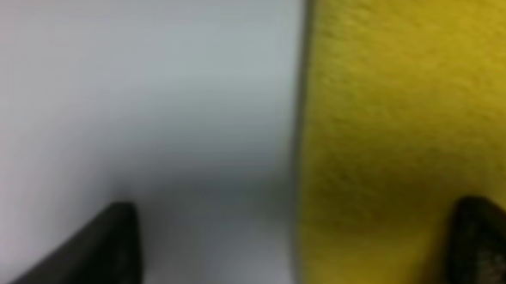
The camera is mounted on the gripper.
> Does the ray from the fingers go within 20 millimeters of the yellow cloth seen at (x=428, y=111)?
no
